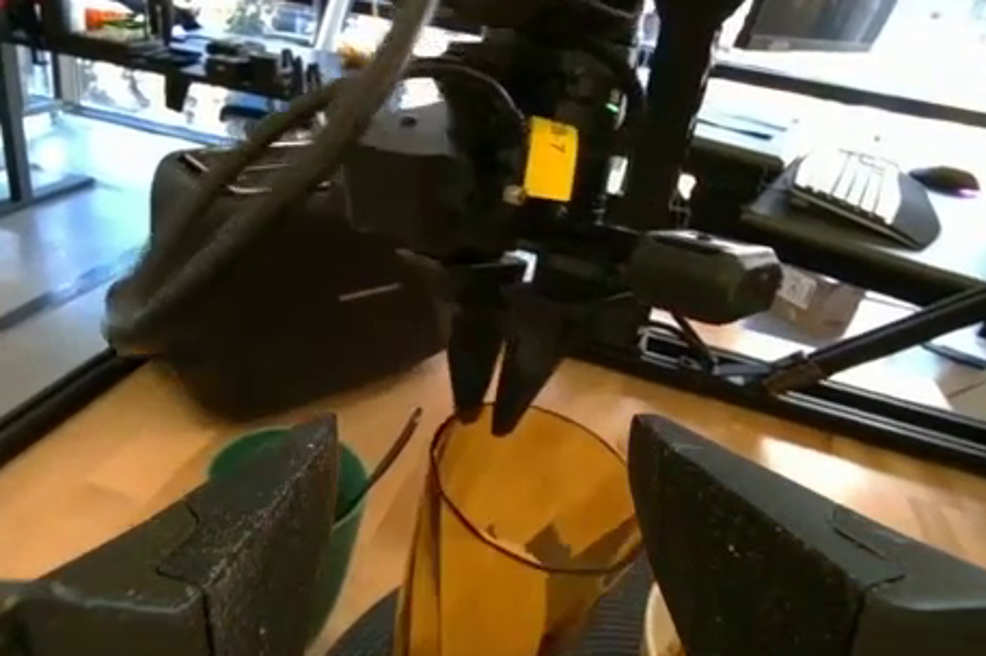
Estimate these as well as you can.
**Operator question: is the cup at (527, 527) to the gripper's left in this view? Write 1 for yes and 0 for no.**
0

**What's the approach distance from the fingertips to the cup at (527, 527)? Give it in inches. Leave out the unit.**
6

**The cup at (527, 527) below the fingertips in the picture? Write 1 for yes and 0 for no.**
1

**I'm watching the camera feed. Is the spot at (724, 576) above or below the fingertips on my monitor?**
below

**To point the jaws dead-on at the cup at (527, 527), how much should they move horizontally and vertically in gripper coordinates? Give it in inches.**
right by 1 / down by 5

